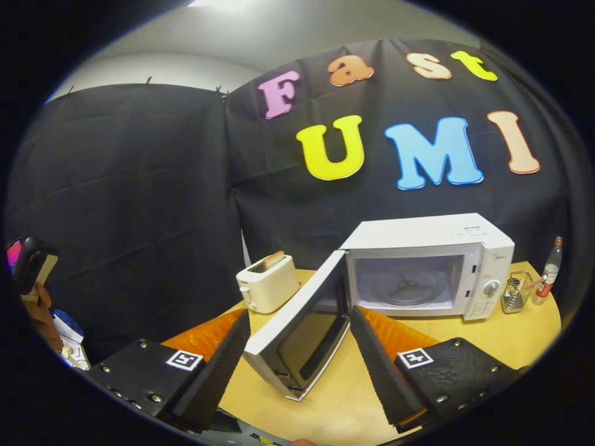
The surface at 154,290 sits 70.0 centimeters from the camera.
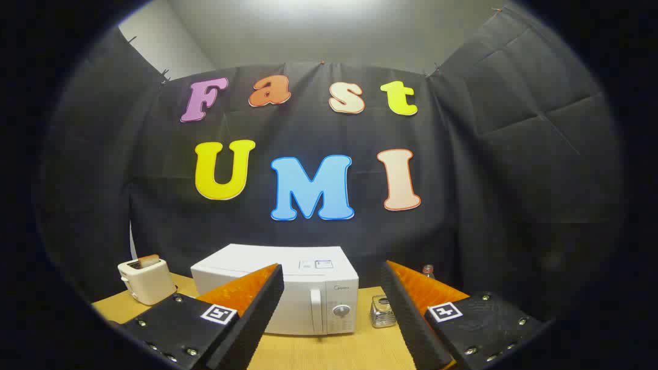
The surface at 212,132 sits 84.9 centimeters from the camera.
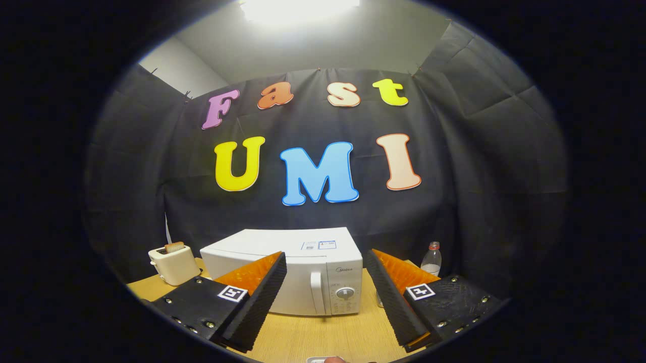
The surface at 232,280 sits 8.5 centimeters from the camera.
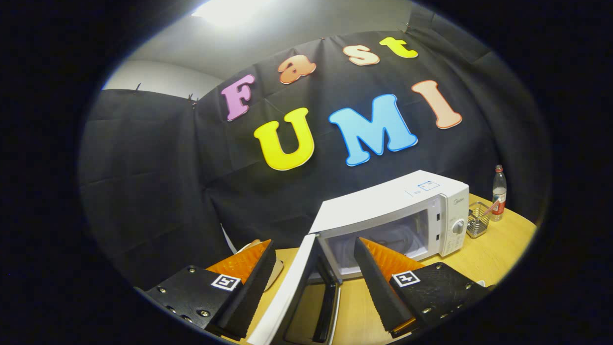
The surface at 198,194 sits 81.1 centimeters from the camera.
